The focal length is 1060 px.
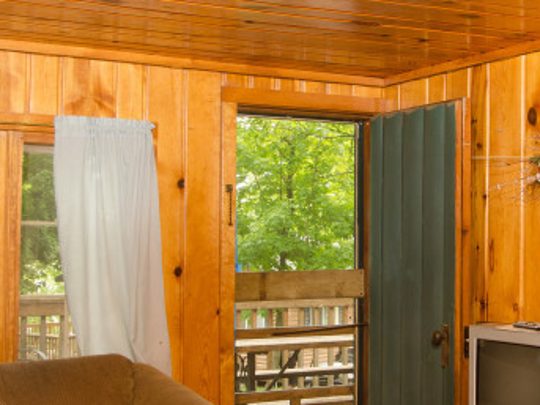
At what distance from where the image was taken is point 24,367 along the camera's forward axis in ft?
13.9

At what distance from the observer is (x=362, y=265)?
17.4ft

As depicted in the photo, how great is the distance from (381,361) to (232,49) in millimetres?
1620

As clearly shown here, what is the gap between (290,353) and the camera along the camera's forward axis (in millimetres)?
6827

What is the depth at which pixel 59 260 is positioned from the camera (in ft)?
15.3

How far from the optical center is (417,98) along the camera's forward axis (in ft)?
16.6

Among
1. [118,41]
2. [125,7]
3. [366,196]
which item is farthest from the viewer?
[366,196]

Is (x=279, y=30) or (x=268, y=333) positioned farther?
(x=268, y=333)

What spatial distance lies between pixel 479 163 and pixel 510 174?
9.0 inches

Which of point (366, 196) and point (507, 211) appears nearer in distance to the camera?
point (507, 211)

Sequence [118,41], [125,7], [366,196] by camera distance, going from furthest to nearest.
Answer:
[366,196] → [118,41] → [125,7]

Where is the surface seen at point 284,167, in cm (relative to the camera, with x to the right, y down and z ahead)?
(13, -31, 946)

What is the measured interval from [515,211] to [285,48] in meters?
1.20

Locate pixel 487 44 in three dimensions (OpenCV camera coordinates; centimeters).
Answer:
(90, -66, 434)

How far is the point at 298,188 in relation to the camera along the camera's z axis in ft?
30.9

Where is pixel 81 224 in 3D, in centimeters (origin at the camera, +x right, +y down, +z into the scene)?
(-78, 9, 453)

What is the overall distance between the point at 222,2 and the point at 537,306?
1.75 metres

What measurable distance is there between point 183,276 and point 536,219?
1577 mm

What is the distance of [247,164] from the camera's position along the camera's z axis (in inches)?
373

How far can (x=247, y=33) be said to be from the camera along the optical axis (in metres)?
4.25

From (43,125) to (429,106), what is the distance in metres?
1.66

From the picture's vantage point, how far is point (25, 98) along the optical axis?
456cm

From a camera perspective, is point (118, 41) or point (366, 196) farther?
point (366, 196)
